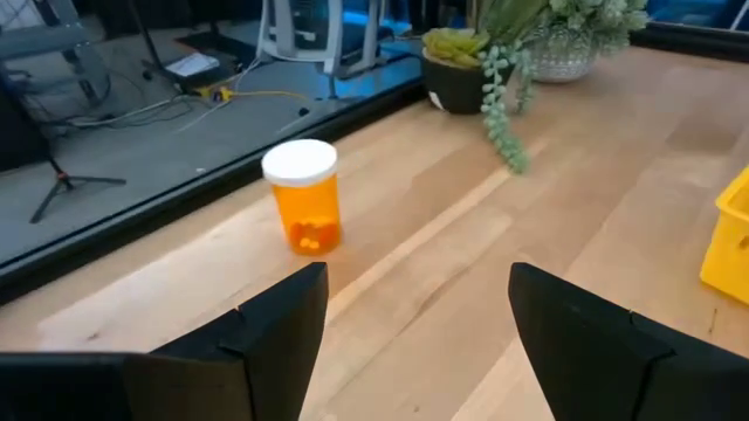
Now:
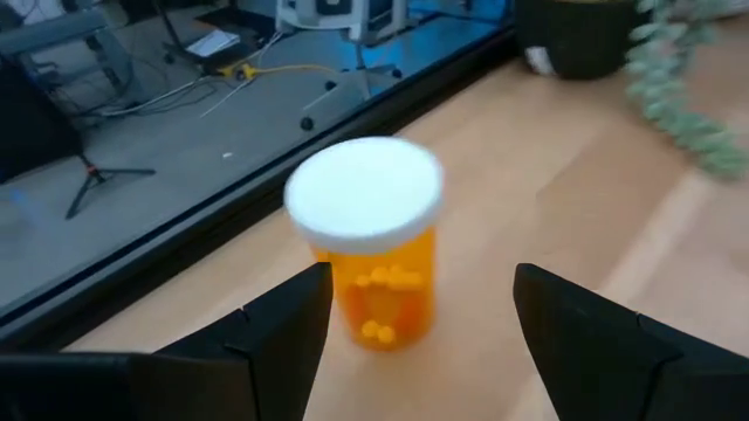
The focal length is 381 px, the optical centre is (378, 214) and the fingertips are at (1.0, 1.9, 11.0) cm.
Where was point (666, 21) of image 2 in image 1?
[498, 83]
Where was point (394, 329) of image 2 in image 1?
[319, 242]
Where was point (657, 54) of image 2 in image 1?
[494, 100]
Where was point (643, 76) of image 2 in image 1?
[489, 113]
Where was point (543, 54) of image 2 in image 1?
[436, 96]
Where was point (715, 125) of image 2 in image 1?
[519, 143]
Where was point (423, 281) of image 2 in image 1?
[334, 220]
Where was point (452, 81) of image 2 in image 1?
[380, 109]
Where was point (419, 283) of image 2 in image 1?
[333, 221]
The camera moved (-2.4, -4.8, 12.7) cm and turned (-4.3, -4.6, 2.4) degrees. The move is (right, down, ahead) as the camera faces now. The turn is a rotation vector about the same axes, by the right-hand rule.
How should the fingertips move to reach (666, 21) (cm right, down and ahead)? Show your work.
Match in image 1: (498, 83)
Lens distortion: small
Corrected for the turn = (498, 83) rotated by (4.3, 4.6, -2.4) degrees = (530, 40)
Disparity in x = 530 − 666 = -136 px
Pixels from centre = 530 − 378 = 152 px
Depth = (focal length × move right − pixels from centre × move ahead) / disparity = (381 × (-2.4) − 152 × 12.7) / (-136) = (-914.4 − 1930.4) / (-136) = -2844.8 / (-136) = 20.9 cm
Right of the camera ≈ 16.1 cm
Down from the camera ≈ -10.7 cm
Offset = (right, down, depth) − fingertips = (16.1, -10.7, 20.9) − (1.0, 1.9, 11.0) = (15.1, -12.6, 9.9) cm
Would closing now pinch that exact spot? no
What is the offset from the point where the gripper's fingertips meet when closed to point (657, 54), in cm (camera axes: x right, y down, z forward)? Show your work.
Match in image 1: (494, 100)
Lens distortion: small
Corrected for the turn = (494, 100) rotated by (4.3, 4.6, -2.4) degrees = (526, 59)
Disparity in x = 526 − 657 = -131 px
Pixels from centre = 526 − 378 = 148 px
Depth = (focal length × move right − pixels from centre × move ahead) / disparity = (381 × (-2.4) − 148 × 12.7) / (-131) = (-914.4 − 1879.6) / (-131) = -2794 / (-131) = 21.3 cm
Right of the camera ≈ 15.8 cm
Down from the camera ≈ -9.1 cm
Offset = (right, down, depth) − fingertips = (15.8, -9.1, 21.3) − (1.0, 1.9, 11.0) = (14.8, -11.0, 10.3) cm
Would closing now pinch that exact spot? no
